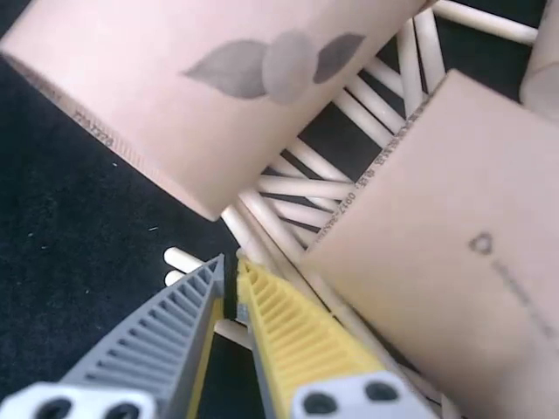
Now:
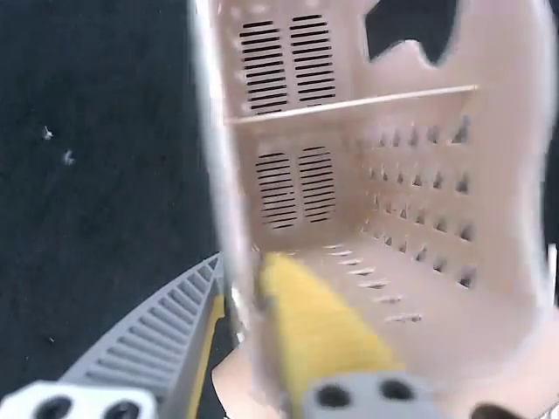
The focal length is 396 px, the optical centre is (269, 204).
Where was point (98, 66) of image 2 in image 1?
out of view
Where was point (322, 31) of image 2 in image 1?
out of view
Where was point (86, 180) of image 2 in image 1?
out of view
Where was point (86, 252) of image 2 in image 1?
out of view
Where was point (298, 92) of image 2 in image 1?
out of view
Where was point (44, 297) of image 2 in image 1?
out of view
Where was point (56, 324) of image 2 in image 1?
out of view
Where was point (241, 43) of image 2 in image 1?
out of view
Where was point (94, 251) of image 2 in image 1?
out of view
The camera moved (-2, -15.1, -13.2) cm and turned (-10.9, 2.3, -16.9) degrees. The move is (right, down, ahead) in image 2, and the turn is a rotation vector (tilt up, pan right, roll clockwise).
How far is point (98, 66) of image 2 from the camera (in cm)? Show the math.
In image 1: out of view, so can't triangulate
Depth by eye ≈ 23.4 cm
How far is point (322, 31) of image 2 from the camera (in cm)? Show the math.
In image 1: out of view, so can't triangulate
Depth by eye ≈ 22.2 cm
